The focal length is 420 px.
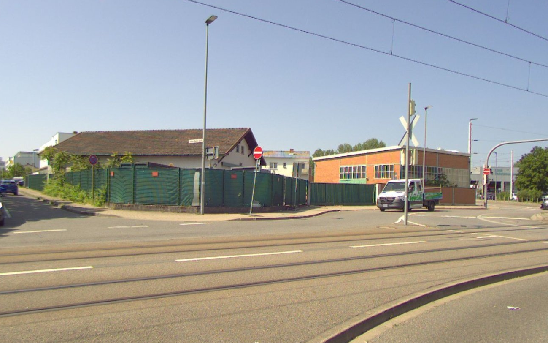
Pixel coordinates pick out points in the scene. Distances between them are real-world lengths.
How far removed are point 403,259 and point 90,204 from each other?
17.9m

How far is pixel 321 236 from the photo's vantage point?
11.7m

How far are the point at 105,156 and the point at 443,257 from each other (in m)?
38.0

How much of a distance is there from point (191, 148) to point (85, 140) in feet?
46.8

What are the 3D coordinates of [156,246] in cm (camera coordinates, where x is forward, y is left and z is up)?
(866, 251, -153)

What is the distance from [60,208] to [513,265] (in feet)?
60.6

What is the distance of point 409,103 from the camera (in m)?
17.4

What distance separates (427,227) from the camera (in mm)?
15491

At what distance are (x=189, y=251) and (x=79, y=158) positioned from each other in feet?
121

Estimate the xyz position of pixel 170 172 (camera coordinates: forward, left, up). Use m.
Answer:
(20.71, 5.27, -0.04)

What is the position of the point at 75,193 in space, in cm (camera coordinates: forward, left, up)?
(2654, 1324, -142)

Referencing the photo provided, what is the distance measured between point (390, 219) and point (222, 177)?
8415mm

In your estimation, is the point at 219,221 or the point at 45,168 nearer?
the point at 219,221

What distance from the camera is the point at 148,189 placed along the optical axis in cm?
2079

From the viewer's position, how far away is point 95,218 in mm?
15767

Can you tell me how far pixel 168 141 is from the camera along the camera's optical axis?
4119 centimetres

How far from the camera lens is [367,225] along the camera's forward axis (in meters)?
15.3

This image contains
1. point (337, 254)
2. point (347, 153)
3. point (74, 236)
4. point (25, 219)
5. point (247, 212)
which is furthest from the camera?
point (347, 153)

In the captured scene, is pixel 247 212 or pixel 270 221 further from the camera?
pixel 247 212

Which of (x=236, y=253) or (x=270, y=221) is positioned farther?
(x=270, y=221)

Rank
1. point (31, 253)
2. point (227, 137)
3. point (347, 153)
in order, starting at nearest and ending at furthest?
point (31, 253)
point (227, 137)
point (347, 153)

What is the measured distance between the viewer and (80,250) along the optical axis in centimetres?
764

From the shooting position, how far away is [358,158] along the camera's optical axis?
157ft
